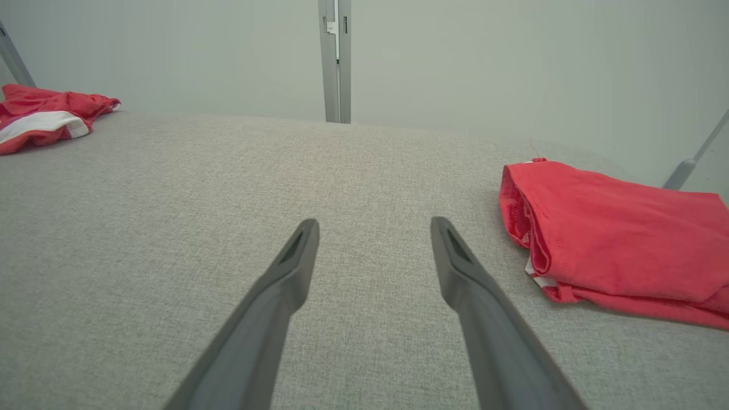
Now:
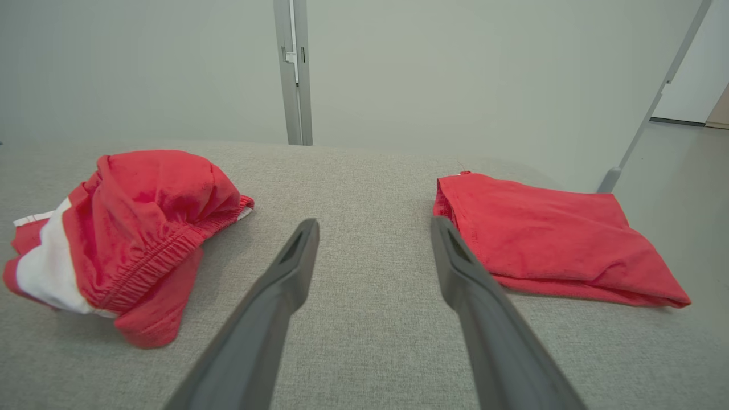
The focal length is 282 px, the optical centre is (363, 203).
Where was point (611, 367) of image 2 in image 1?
out of view
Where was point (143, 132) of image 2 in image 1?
[183, 107]
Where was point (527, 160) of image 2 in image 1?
[587, 147]
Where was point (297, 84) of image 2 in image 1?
[338, 60]
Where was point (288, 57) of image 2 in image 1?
[329, 27]
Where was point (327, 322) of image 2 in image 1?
[380, 330]
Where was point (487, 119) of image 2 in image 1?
[546, 99]
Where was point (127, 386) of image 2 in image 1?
[160, 388]
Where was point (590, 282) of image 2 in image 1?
[696, 303]
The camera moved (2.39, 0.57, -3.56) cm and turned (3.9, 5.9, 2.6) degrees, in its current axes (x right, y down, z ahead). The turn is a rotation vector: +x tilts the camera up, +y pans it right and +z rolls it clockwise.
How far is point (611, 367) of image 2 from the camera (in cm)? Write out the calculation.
In image 1: out of view, so can't triangulate
Depth ~ 20.1 cm
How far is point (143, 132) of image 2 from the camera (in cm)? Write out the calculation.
In image 1: (183, 107)
Lens distortion: small
Without the rotation = (183, 107) rotated by (-3.9, -5.9, -2.6) degrees = (139, 131)
Parallax in x = 139 - 143 = -4 px, too small to triangulate
Depth ~ 83.8 cm
